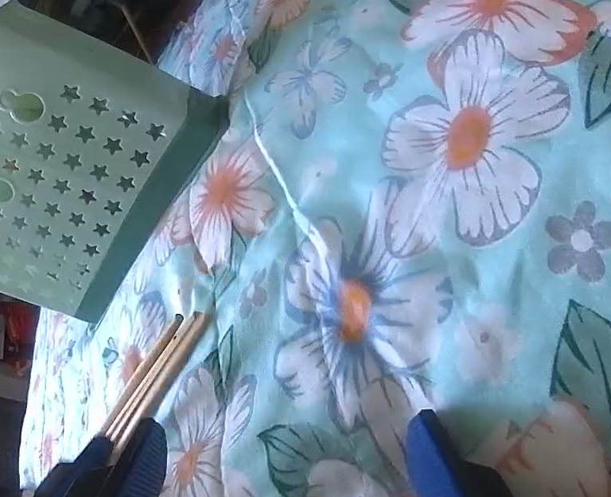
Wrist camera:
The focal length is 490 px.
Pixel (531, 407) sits 9.0 cm from the camera.
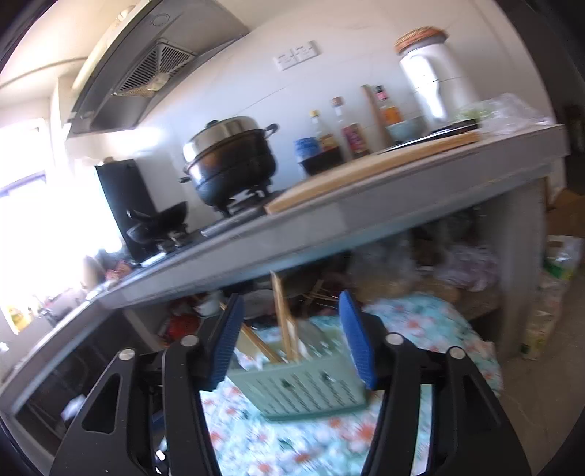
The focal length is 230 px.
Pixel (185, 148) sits 56.4 cm from the camera.
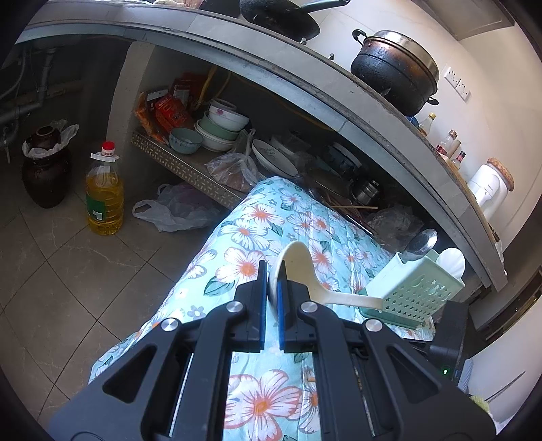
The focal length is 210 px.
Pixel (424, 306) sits 27.4 cm from the camera.
